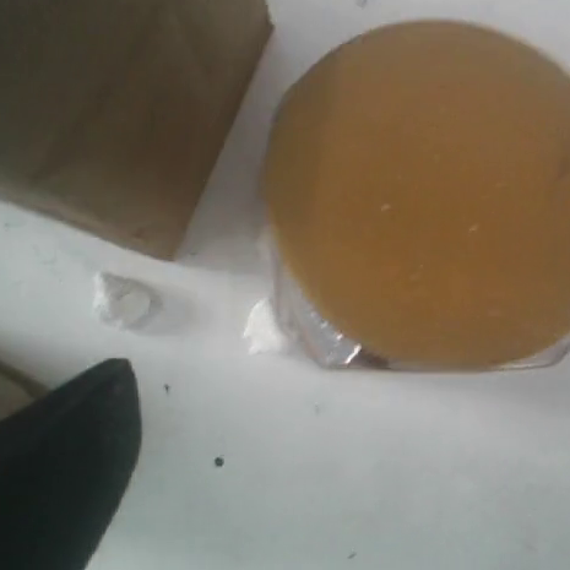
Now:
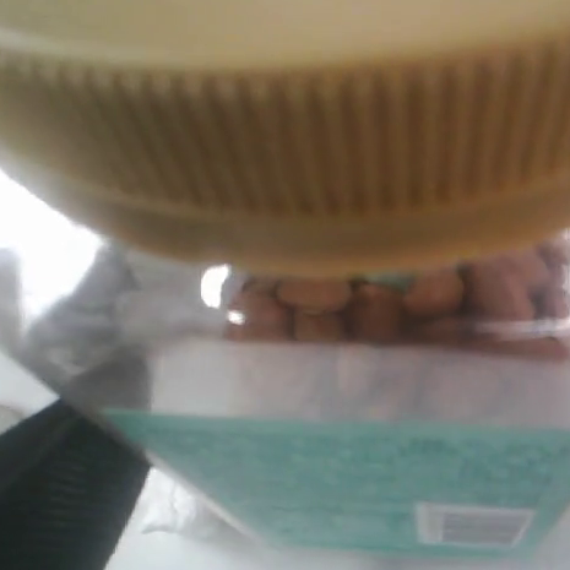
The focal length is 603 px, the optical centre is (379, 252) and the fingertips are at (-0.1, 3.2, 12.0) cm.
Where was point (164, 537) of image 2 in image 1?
[264, 358]
